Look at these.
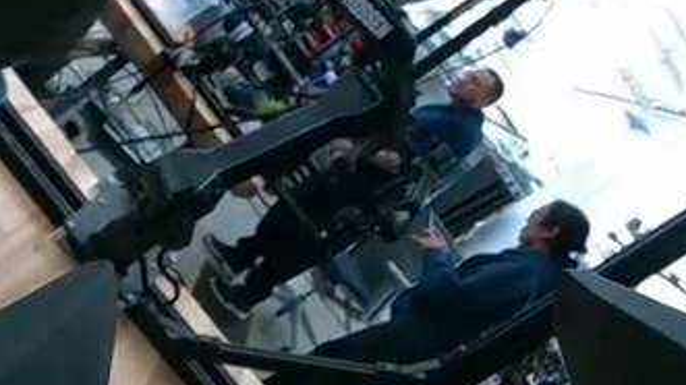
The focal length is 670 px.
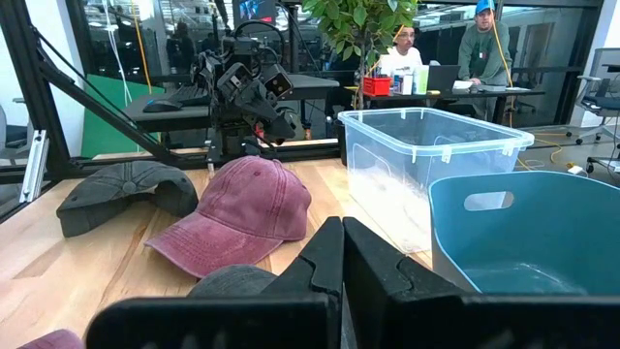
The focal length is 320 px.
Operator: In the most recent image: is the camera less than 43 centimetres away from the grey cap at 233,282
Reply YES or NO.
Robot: YES
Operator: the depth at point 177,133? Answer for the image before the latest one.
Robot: 201.3 centimetres
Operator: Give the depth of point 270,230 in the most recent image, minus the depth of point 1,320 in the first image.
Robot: 33.9 centimetres
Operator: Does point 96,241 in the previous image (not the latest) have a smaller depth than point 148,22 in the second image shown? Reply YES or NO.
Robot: YES
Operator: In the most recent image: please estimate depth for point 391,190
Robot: 40.3 centimetres
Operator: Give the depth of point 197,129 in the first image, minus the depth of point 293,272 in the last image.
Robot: 192.1 centimetres
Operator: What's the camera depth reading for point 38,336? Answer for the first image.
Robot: 7.5 centimetres
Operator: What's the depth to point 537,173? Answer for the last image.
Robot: 34.6 centimetres
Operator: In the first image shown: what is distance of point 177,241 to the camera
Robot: 78.1 centimetres
